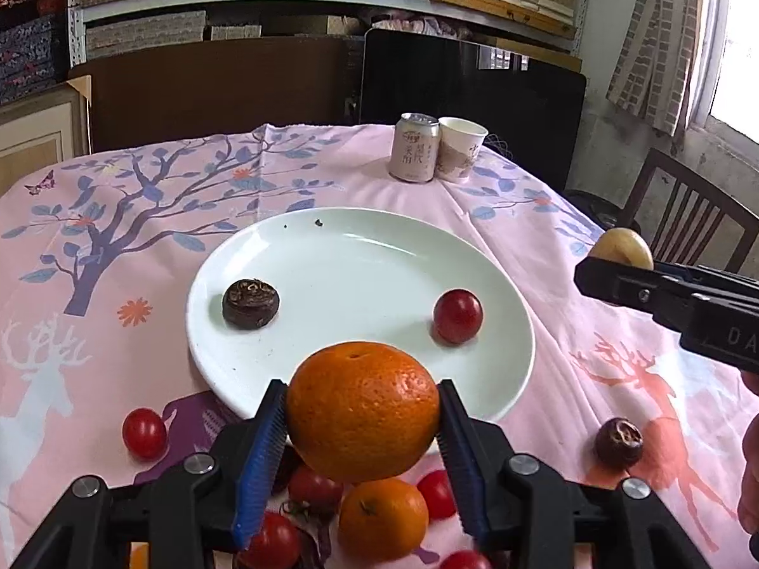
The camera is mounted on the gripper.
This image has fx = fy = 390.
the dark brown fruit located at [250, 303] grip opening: 0.042 m
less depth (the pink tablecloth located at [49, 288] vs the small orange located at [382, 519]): The small orange
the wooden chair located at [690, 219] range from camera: 0.675 m
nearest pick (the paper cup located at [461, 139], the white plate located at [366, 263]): The white plate
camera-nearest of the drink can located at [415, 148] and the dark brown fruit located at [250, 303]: The dark brown fruit
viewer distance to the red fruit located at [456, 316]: 0.280 m
